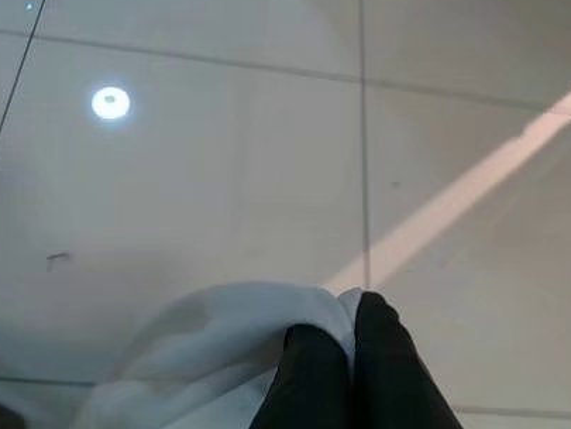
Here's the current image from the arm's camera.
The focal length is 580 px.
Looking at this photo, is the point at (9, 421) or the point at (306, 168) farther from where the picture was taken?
point at (306, 168)
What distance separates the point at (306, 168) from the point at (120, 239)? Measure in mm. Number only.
298
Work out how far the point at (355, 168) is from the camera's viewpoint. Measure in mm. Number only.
909
